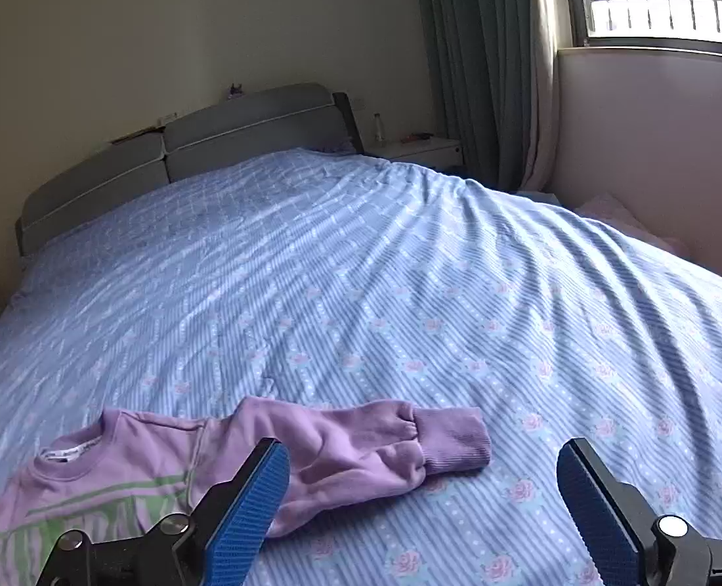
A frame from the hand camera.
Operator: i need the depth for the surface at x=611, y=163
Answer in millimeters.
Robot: 1286 millimeters
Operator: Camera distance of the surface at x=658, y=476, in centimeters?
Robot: 23.8 centimeters
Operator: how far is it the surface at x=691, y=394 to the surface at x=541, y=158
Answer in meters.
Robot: 1.490 meters
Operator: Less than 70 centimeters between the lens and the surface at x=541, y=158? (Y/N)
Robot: N
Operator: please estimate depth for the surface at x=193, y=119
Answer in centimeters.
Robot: 180.6 centimeters
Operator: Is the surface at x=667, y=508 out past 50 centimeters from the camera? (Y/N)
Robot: N
